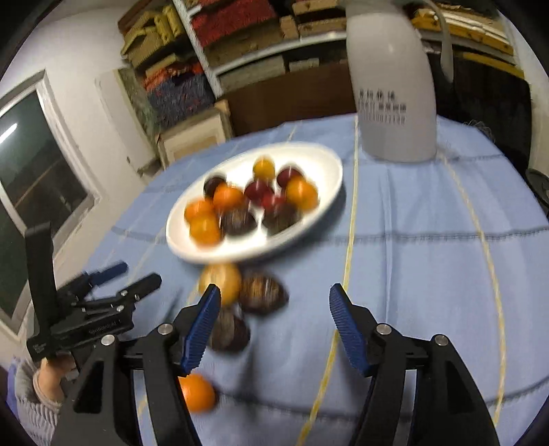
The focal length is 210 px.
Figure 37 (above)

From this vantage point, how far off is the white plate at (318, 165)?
29.2 centimetres
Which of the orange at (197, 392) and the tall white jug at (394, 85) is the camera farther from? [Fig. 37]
the tall white jug
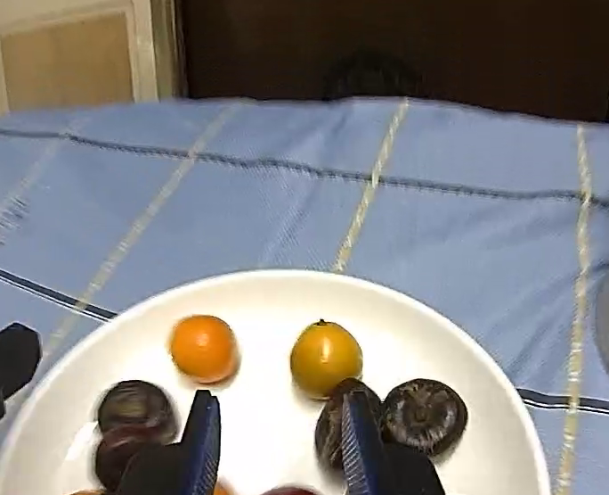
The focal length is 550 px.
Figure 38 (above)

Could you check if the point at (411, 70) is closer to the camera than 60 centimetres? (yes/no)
no
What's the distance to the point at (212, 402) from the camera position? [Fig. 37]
11.8 centimetres
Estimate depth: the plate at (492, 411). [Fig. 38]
23.7 centimetres
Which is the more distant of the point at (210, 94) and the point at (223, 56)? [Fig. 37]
the point at (210, 94)
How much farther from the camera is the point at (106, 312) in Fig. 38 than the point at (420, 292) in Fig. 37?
20.1 centimetres
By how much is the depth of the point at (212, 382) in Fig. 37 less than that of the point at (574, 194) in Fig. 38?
22.3 centimetres
